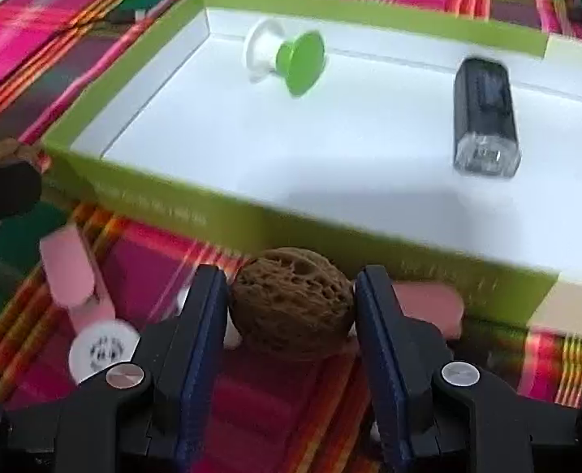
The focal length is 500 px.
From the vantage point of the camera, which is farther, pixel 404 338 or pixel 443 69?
pixel 443 69

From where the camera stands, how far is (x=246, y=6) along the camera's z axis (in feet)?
0.868

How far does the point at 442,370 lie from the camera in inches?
3.28

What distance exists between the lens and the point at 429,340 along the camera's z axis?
95mm

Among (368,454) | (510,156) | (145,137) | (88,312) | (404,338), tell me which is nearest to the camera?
(404,338)

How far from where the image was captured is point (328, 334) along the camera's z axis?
0.116m

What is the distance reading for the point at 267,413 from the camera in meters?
0.157

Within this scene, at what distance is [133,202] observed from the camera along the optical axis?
19.3 centimetres

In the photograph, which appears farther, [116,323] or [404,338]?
[116,323]

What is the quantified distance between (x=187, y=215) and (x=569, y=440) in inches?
5.83

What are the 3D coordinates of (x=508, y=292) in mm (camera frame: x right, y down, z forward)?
(69, 20, 150)

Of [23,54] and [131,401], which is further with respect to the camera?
[23,54]

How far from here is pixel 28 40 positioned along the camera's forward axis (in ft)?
1.048

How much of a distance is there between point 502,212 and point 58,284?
17.4 cm

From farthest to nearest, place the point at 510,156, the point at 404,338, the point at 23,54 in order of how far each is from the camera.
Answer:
the point at 23,54 → the point at 510,156 → the point at 404,338

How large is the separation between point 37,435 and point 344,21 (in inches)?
9.60

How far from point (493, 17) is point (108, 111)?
24.4 centimetres

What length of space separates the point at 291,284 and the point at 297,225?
1.88 inches

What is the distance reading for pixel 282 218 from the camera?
0.529 feet

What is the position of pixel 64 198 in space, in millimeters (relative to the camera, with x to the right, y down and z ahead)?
(-107, -15, 219)

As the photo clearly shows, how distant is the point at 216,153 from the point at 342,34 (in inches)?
3.93

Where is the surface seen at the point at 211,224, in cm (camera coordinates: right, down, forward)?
(-2.9, -0.4, 18.2)

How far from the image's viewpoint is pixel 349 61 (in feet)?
0.862
